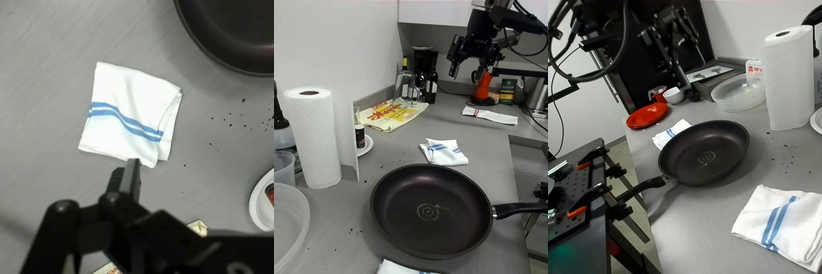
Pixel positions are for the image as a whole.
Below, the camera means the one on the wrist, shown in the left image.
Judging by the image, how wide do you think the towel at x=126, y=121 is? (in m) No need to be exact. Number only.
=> 0.15
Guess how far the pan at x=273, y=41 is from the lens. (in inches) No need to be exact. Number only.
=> 17
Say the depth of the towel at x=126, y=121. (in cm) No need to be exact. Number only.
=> 46
